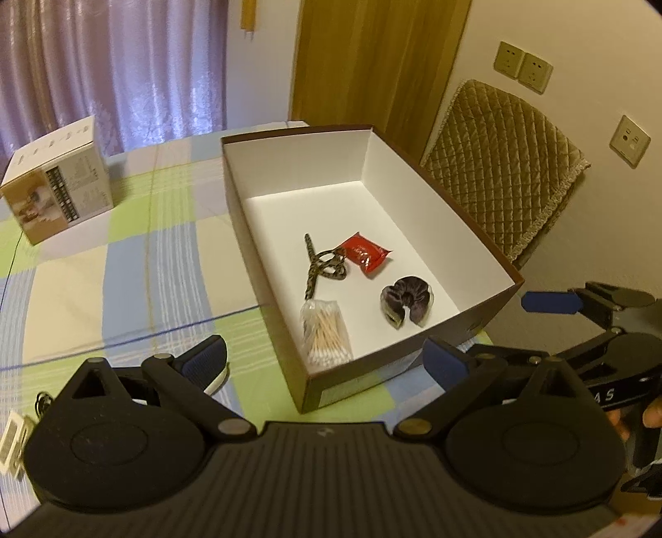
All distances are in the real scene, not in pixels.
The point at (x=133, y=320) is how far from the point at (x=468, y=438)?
37.5 centimeters
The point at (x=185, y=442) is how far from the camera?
5.2 centimeters
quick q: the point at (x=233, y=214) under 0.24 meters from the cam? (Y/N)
N
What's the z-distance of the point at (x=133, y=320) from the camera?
31.8 centimeters
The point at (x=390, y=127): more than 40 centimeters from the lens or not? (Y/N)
Y
